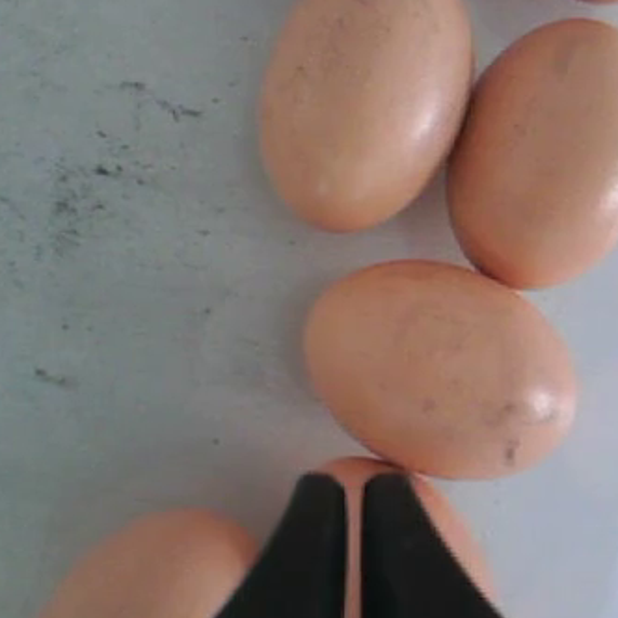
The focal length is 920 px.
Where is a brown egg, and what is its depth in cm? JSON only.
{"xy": [373, 62], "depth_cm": 17.1}
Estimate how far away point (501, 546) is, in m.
0.220
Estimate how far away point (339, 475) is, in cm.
17.4
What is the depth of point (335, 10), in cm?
17.4
